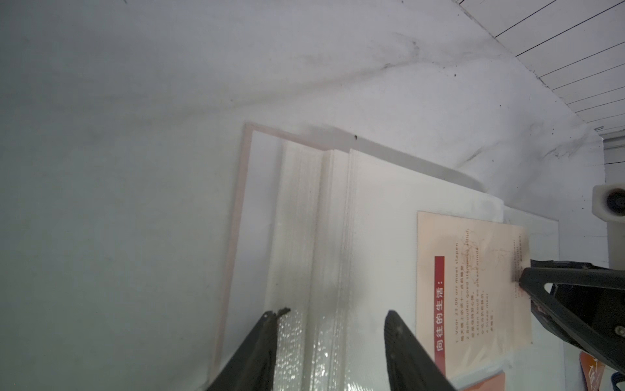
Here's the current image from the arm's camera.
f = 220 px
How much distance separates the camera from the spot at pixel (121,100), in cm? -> 8.0 cm from the camera.
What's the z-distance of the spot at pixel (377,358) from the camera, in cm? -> It's 11.3 cm away.
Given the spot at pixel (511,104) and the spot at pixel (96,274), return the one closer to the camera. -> Looks like the spot at pixel (96,274).
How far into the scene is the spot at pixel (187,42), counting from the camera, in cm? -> Around 9.1 cm.
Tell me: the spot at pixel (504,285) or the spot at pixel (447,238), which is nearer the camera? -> Should be the spot at pixel (447,238).
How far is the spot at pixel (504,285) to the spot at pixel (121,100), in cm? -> Straight line: 25.1 cm.
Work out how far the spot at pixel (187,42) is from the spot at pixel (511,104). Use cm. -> They're about 31.1 cm apart.
